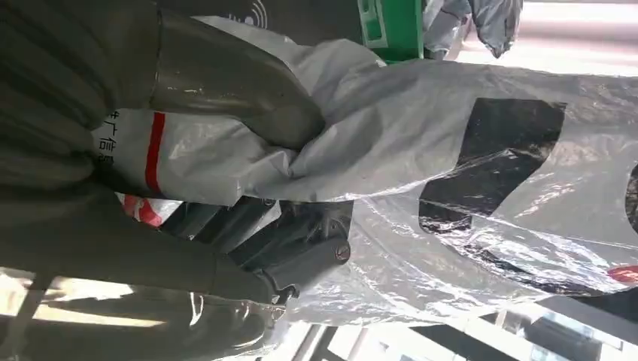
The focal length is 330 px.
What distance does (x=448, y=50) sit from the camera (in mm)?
688

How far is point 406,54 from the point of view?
1.964ft

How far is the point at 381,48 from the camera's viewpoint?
61.9cm

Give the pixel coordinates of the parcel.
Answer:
(466, 173)

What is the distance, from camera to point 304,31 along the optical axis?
0.473 m

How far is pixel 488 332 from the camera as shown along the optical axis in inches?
93.92

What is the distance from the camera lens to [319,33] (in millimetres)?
502
